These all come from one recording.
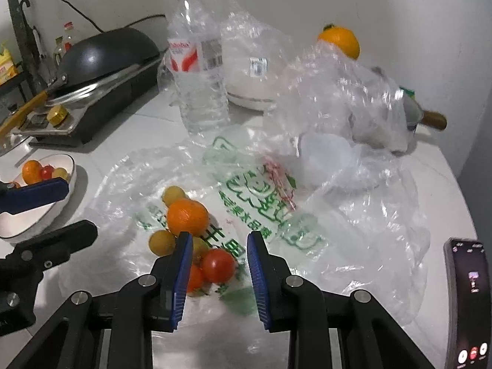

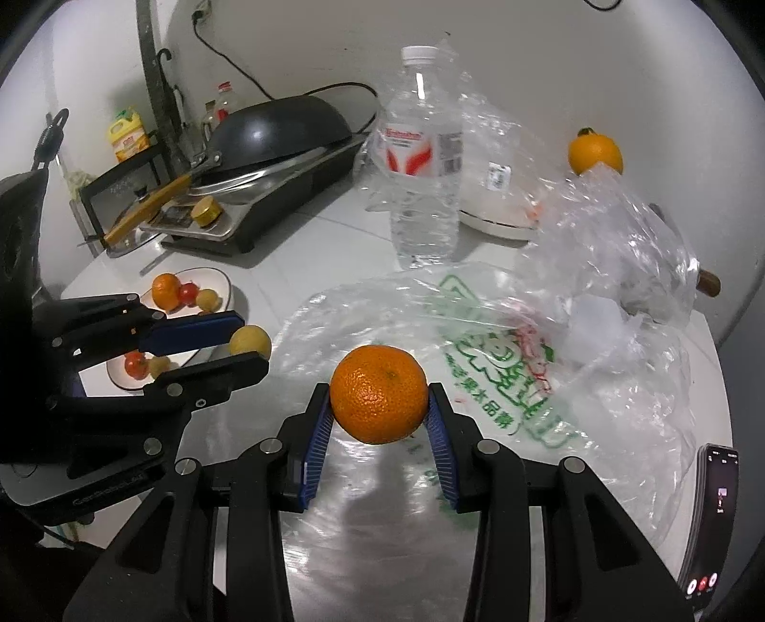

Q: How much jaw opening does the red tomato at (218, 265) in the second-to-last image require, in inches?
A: 1.1
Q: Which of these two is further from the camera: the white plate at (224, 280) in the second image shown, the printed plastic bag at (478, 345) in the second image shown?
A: white plate
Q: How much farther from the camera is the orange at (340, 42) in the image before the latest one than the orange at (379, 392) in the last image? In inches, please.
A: 9.9
